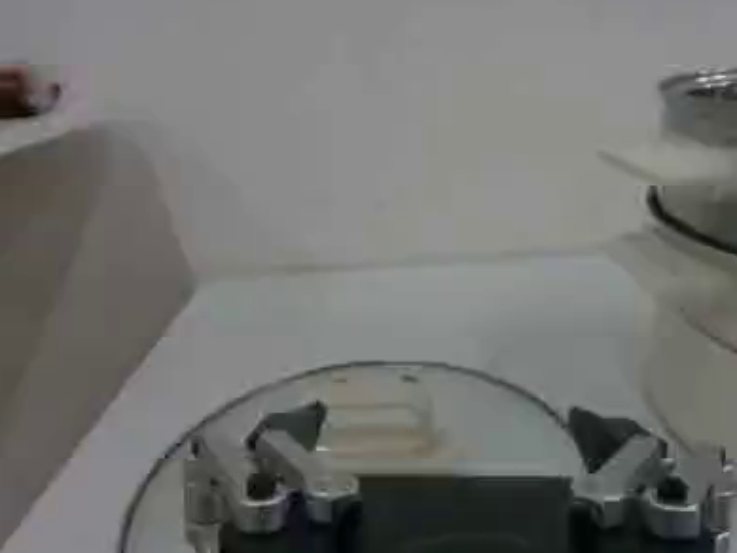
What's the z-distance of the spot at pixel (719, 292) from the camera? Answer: 31.9 centimeters.
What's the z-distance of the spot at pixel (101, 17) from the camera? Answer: 66.2 centimeters.
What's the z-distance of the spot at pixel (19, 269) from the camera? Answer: 77.0 centimeters.
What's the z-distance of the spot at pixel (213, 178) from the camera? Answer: 71.6 centimeters.
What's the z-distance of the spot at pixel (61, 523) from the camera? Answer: 38.3 centimeters.
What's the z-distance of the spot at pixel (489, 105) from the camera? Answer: 66.5 centimeters.
